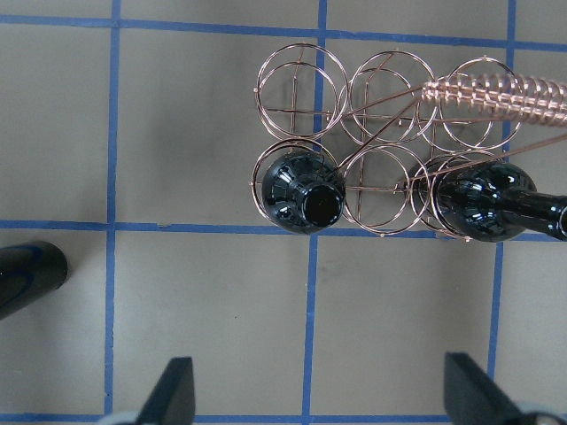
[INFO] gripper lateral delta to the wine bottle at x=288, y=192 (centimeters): 1.0 left
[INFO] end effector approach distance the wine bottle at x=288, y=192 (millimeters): 165
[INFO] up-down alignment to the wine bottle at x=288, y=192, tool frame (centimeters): 5.9 up
